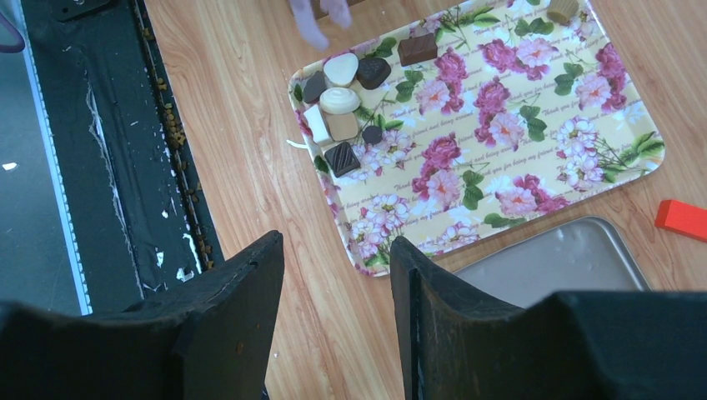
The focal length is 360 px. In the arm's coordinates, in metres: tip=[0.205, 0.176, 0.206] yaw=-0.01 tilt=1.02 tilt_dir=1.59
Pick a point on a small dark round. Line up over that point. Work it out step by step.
Small dark round: at (372, 133)
Where the gripper would land: (354, 246)
Offset right in the image ≈ 0.017 m
Offset up in the image ≈ 0.105 m
Image right, in the arm's axes = (cos(yaw), sin(yaw)) = (cos(-0.01), sin(-0.01)) = (1.000, -0.010)
Image up, in the arm's axes = (-sin(yaw), cos(yaw)) = (0.010, 1.000)
Move = offset right × image right + offset up × image up = 0.017 × (1.000, -0.010) + 0.105 × (0.010, 1.000) = (0.018, 0.105) m
Goal = tip + move = (0.205, 0.176) + (0.018, 0.105) = (0.223, 0.281) m
Distance to move = √(0.018² + 0.105²) = 0.107 m
Lined up to begin with (within 0.02 m)? 0.107 ≥ 0.02, so no
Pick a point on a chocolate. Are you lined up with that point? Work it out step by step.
Chocolate: at (416, 49)
Where the gripper would land: (354, 246)
Offset right in the image ≈ 0.060 m
Offset up in the image ≈ 0.186 m
Image right, in the arm's axes = (cos(yaw), sin(yaw)) = (cos(-0.01), sin(-0.01)) = (1.000, -0.010)
Image up, in the arm's axes = (-sin(yaw), cos(yaw)) = (0.010, 1.000)
Move = offset right × image right + offset up × image up = 0.060 × (1.000, -0.010) + 0.186 × (0.010, 1.000) = (0.062, 0.185) m
Goal = tip + move = (0.205, 0.176) + (0.062, 0.185) = (0.267, 0.361) m
Distance to move = √(0.062² + 0.185²) = 0.195 m
Lined up (within 0.02 m)? 0.195 ≥ 0.02, so no
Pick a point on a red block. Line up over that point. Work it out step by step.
Red block: at (681, 218)
Where the gripper would land: (354, 246)
Offset right in the image ≈ 0.284 m
Offset up in the image ≈ 0.023 m
Image right, in the arm's axes = (cos(yaw), sin(yaw)) = (cos(-0.01), sin(-0.01)) = (1.000, -0.010)
Image up, in the arm's axes = (-sin(yaw), cos(yaw)) = (0.010, 1.000)
Move = offset right × image right + offset up × image up = 0.284 × (1.000, -0.010) + 0.023 × (0.010, 1.000) = (0.284, 0.020) m
Goal = tip + move = (0.205, 0.176) + (0.284, 0.020) = (0.489, 0.196) m
Distance to move = √(0.284² + 0.020²) = 0.285 m
Lined up to begin with (within 0.02 m)? 0.285 ≥ 0.02, so no
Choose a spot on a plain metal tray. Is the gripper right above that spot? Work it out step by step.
Plain metal tray: at (575, 257)
Where the gripper would land: (354, 246)
Offset right in the image ≈ 0.199 m
Offset up in the image ≈ -0.011 m
Image right, in the arm's axes = (cos(yaw), sin(yaw)) = (cos(-0.01), sin(-0.01)) = (1.000, -0.010)
Image up, in the arm's axes = (-sin(yaw), cos(yaw)) = (0.010, 1.000)
Move = offset right × image right + offset up × image up = 0.199 × (1.000, -0.010) + (-0.011) × (0.010, 1.000) = (0.199, -0.013) m
Goal = tip + move = (0.205, 0.176) + (0.199, -0.013) = (0.404, 0.163) m
Distance to move = √(0.199² + (-0.013)²) = 0.199 m
Lined up (within 0.02 m)? 0.199 ≥ 0.02, so no
